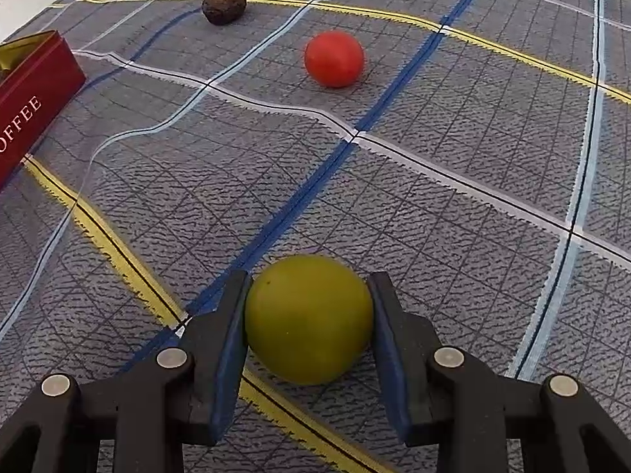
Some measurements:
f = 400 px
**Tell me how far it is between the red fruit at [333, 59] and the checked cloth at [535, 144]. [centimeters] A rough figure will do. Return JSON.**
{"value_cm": 11}

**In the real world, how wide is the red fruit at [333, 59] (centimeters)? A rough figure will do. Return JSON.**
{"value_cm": 3}

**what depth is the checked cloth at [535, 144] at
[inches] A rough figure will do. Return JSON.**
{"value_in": 6}

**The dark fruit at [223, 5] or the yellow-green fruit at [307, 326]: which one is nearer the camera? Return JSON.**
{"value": "yellow-green fruit"}

